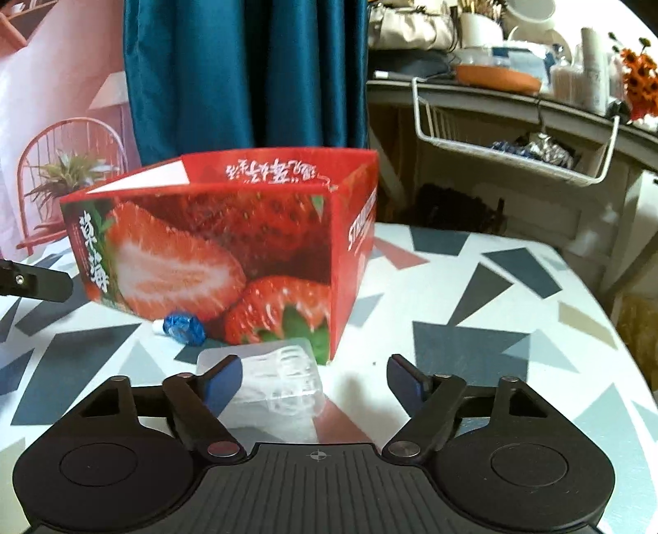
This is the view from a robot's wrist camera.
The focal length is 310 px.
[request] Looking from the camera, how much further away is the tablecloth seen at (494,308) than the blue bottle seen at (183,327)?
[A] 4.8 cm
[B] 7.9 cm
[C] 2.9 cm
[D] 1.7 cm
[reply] A
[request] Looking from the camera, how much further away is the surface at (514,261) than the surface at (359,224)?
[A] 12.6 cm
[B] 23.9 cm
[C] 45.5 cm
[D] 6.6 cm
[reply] A
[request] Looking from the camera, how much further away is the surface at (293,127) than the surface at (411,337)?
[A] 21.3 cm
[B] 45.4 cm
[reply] A
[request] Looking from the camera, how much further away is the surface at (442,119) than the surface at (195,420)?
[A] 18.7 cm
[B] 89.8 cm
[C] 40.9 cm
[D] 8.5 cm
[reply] C
